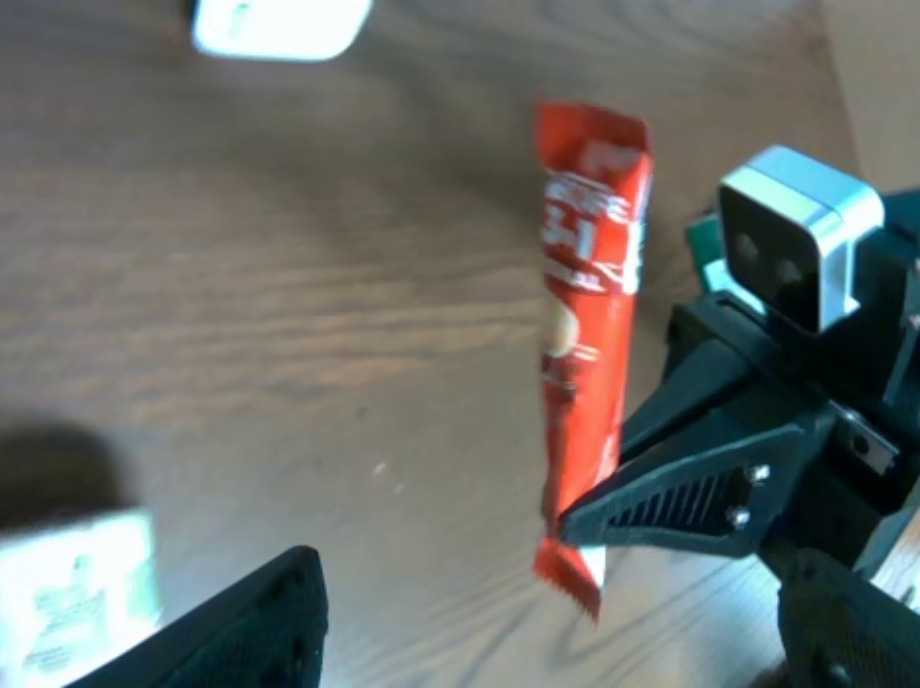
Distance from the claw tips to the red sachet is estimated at nine centimetres.
